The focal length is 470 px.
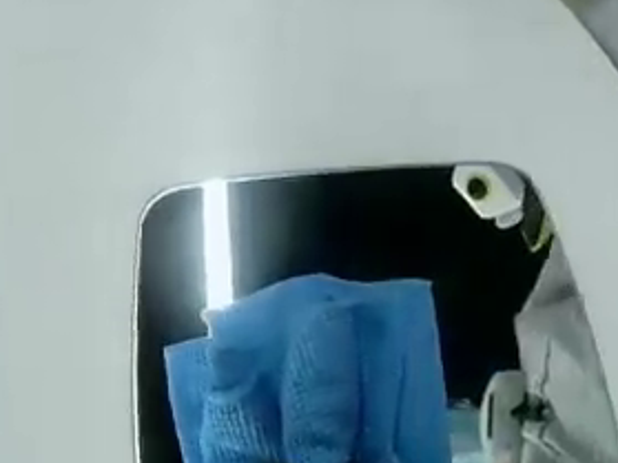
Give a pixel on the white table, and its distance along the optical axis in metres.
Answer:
[18, 96], 0.223 metres

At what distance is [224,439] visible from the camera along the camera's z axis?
110 mm

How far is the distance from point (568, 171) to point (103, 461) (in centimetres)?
22.5

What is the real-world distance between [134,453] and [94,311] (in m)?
0.055

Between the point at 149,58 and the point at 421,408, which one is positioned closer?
the point at 421,408

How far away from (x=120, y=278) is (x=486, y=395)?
0.135 meters

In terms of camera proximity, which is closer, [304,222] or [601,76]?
[304,222]

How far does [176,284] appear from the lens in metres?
0.159

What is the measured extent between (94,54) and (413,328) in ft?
0.758

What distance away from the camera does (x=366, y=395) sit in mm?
116

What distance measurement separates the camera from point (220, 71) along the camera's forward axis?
0.225m

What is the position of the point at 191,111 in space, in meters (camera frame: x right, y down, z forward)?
(-0.054, -0.056, 0.209)

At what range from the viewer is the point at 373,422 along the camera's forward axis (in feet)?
0.372

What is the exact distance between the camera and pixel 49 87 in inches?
8.85

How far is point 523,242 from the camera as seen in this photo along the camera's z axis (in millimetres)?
171

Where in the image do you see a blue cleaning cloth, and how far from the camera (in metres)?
(320,371), 0.112 metres

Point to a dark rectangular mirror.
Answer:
(242, 240)

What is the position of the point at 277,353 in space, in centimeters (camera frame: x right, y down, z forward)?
(-0.8, 3.1, 11.7)

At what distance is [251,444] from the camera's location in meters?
0.108
